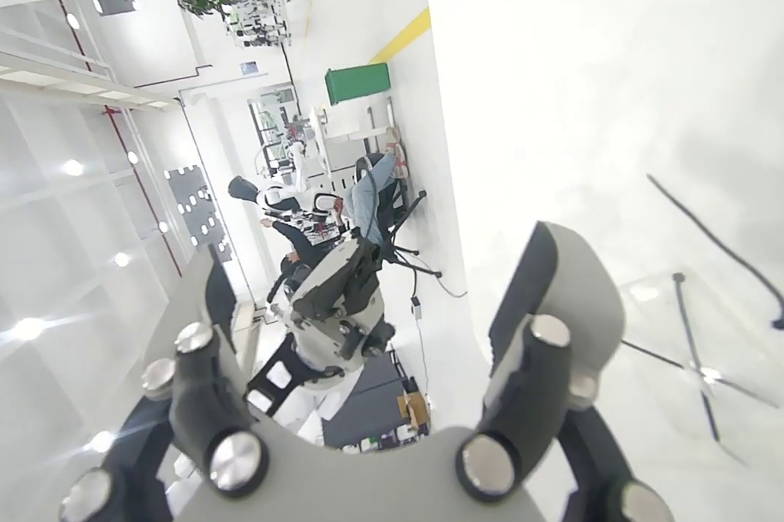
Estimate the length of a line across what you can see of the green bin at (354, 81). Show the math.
Real span: about 47.9 cm
Edge pixels: (326, 88), (388, 75)
Apparent span = sqrt((388 - 326)^2 + (88 - 75)^2) = 63 px
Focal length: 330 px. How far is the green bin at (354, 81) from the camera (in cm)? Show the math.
Distance = focal length * real span / apparent span = 330 * 47.9 / 63 = 250.9 cm
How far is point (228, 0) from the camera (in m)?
4.62
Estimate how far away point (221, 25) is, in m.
5.93
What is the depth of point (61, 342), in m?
4.03
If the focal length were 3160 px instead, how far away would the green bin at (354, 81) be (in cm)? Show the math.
Distance = focal length * real span / apparent span = 3160 * 47.9 / 63 = 2402.6 cm
